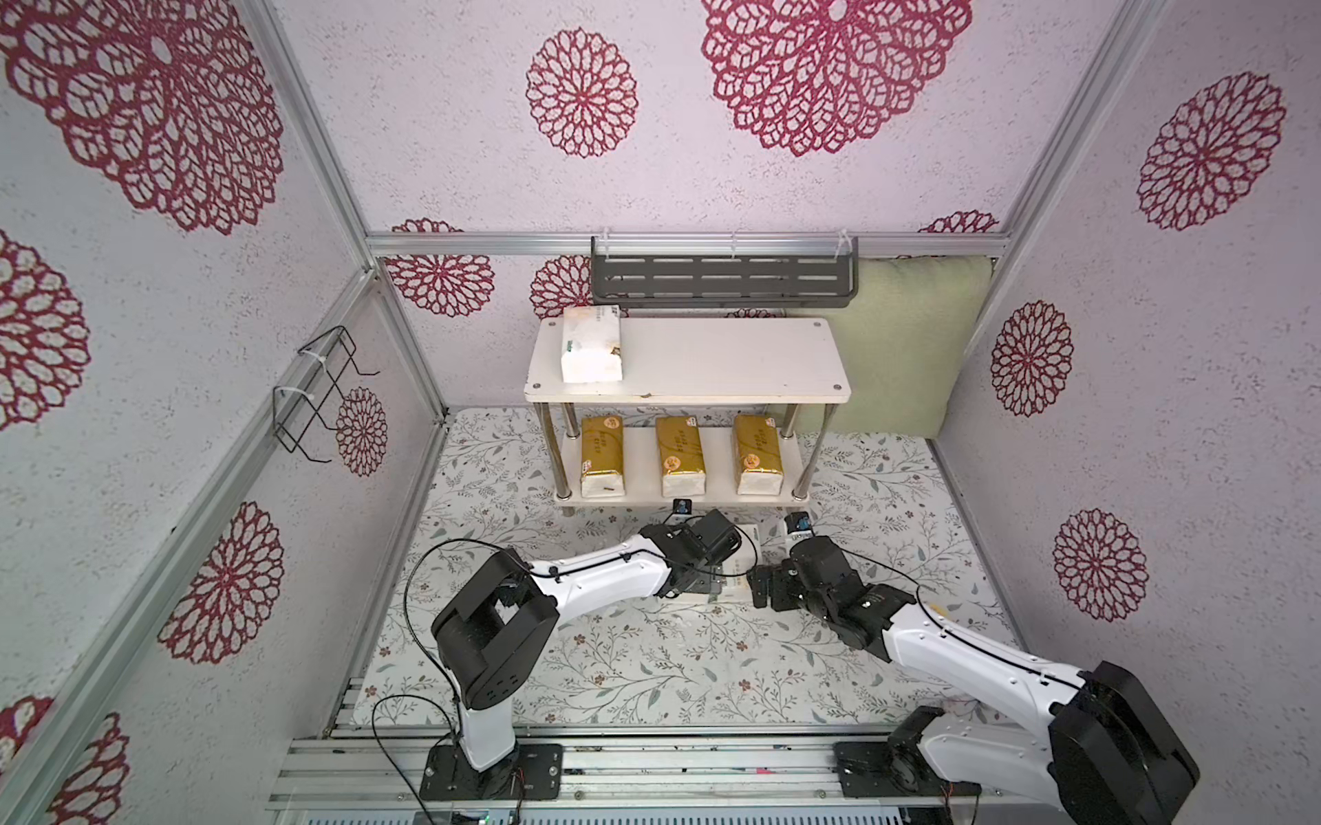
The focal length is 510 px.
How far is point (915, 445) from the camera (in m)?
1.174
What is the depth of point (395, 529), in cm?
108.5
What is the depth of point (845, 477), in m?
1.117
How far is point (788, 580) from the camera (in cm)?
78.0
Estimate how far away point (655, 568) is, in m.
0.597
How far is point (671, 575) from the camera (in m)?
0.622
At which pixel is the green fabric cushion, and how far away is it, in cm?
(901, 339), 99.1 cm
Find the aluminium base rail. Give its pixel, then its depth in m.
(690, 775), 0.765 m
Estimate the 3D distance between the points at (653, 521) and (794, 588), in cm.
35.4
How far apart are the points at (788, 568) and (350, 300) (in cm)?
87.3
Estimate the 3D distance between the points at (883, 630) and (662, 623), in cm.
41.5
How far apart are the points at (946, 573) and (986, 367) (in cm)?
43.9
